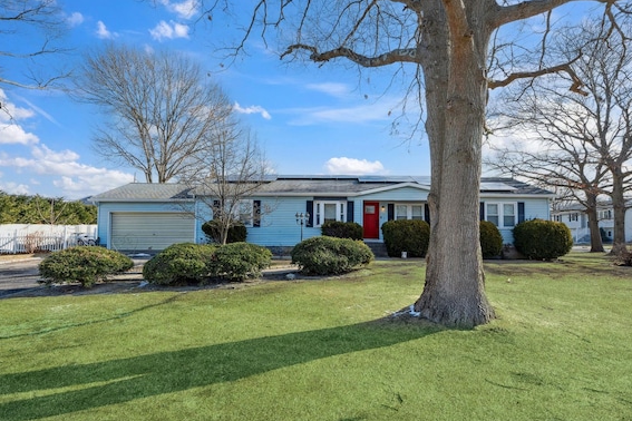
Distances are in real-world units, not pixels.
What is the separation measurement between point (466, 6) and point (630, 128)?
19.7 m

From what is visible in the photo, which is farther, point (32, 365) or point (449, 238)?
point (449, 238)

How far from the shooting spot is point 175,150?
29.5 m

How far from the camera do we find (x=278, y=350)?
4.60 metres

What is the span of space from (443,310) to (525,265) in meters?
9.94

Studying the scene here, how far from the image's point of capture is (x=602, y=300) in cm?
731

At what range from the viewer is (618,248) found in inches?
700

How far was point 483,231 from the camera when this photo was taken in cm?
1586

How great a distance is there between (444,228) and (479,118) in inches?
67.7

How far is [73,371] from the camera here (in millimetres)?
4132

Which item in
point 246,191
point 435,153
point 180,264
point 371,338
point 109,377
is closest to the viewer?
point 109,377

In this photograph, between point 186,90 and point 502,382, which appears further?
point 186,90

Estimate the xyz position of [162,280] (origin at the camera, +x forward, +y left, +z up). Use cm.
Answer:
(911, 375, -171)

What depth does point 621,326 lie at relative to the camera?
5.41m

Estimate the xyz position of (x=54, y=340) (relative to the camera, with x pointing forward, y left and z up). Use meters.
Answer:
(5.32, 3.71, -1.85)

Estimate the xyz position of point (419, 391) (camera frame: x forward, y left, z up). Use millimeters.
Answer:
(3379, -978, -1704)

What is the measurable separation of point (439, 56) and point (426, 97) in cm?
67

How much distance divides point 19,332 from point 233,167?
9.29 m

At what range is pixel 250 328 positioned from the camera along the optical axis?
5.66 m

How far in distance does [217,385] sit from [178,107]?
28923 mm

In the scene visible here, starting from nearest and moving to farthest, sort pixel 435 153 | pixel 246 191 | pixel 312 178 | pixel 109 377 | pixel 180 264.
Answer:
1. pixel 109 377
2. pixel 435 153
3. pixel 180 264
4. pixel 246 191
5. pixel 312 178

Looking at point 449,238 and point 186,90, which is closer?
point 449,238

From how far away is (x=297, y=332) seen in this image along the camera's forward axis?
17.5ft
